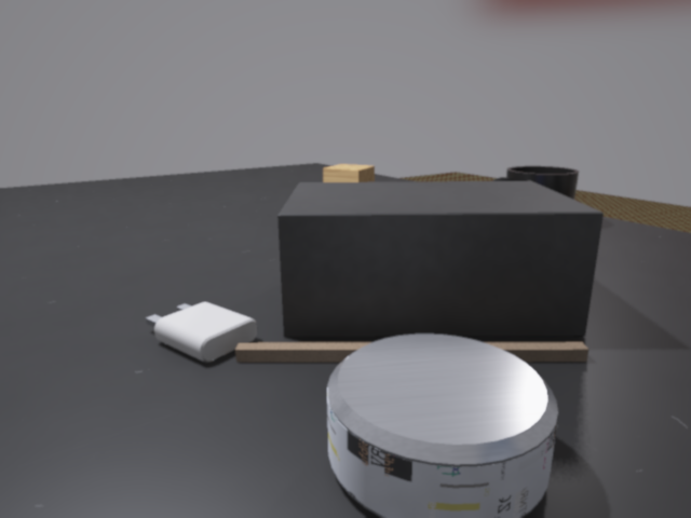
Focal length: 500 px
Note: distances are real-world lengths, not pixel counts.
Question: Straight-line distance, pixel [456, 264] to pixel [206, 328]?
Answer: 14.6 cm

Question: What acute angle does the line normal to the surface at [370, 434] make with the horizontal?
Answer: 45 degrees

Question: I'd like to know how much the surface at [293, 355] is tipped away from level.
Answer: 88 degrees

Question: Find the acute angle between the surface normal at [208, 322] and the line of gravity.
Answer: 0 degrees

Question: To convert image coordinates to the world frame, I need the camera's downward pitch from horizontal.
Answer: 17 degrees

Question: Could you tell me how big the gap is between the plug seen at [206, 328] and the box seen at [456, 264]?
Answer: 1.5 cm

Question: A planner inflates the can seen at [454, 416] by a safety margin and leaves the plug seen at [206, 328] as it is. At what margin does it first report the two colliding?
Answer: 9.1 cm

